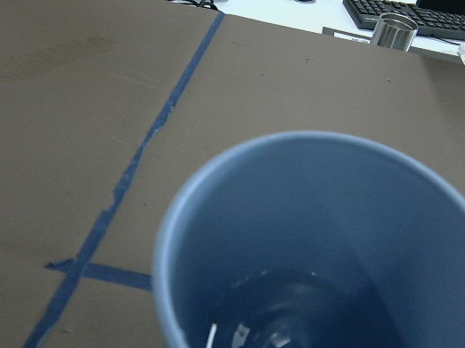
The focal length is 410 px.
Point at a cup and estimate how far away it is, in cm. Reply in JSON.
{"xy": [395, 32], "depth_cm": 57.7}
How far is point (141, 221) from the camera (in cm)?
28.2
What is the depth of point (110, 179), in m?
0.306
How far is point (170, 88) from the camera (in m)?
0.408
